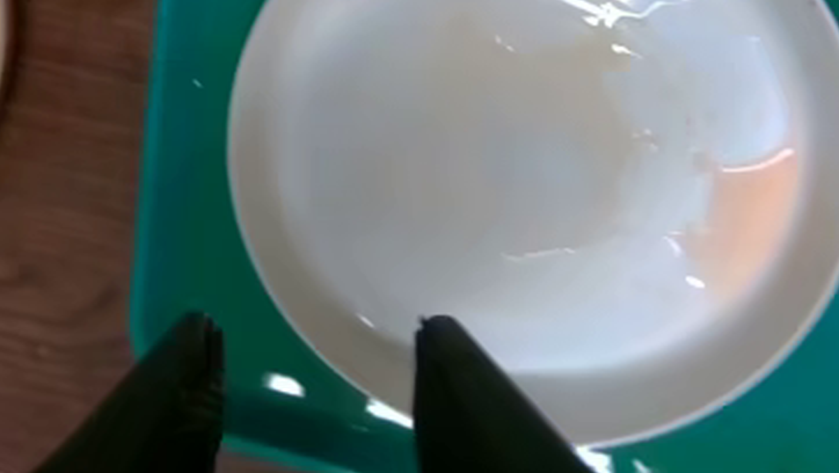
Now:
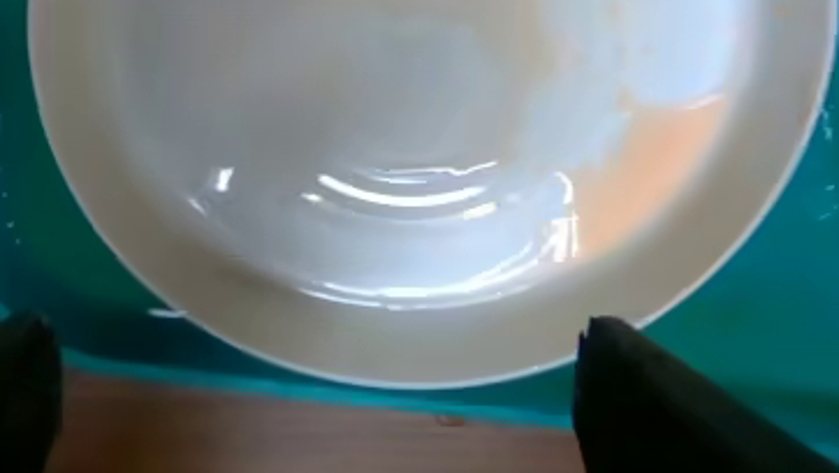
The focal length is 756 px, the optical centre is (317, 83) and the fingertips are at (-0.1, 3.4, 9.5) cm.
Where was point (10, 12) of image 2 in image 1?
[202, 150]
